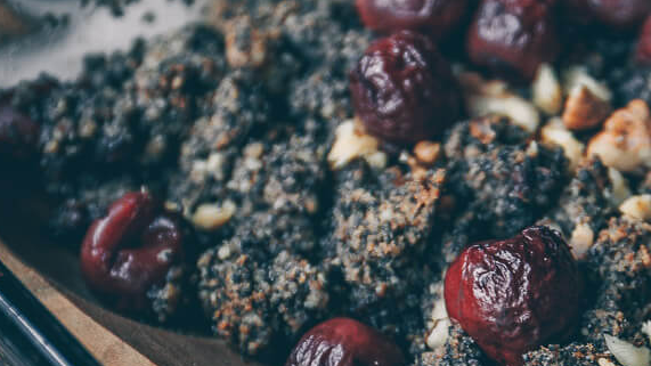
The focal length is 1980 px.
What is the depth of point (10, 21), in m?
0.325
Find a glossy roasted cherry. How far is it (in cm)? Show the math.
Pixel: (514, 292)
Edge pixels: (460, 326), (572, 258)
Span in pixels = √((572 - 460)² + (326 - 258)²) = 131 px
Real span ≈ 2.0 cm
Depth = focal length × real span / span in pixels = 1980 × 2.0 / 131 = 30.2 cm
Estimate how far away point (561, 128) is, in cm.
32.0
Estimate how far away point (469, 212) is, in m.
0.312
